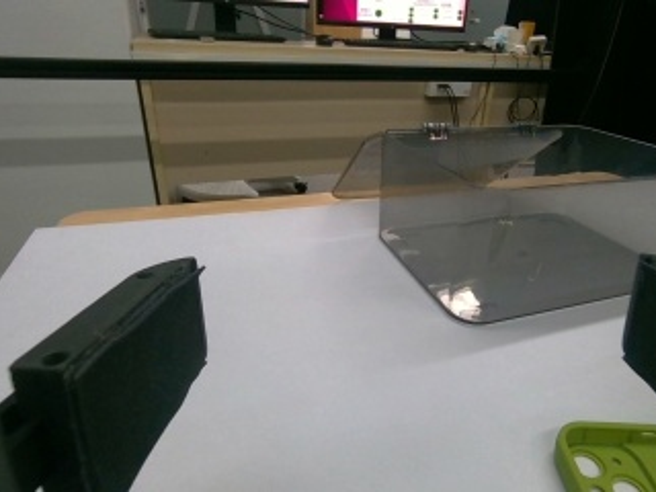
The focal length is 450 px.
> Which of the smoked box @ (538, 224) or the spot at (308, 54) is the shorter distance from the camera?
The smoked box @ (538, 224).
> Of the spot at (591, 333) and the spot at (370, 396), which lies nearer to the camera?
The spot at (370, 396).
> Check: the spot at (230, 27) nearer than 100 cm to camera?
Nope.
> Distance of the spot at (247, 64) from camera < 200 cm?
Yep.
> Please tell me the depth of the spot at (76, 343) as seen from the camera.
About 6.4 cm.
> I'm wondering how far the smoked box @ (538, 224) is from the spot at (76, 343).
About 26.6 cm.
> Estimate the true distance between the spot at (591, 333) and the spot at (247, 64).
About 100.0 cm.
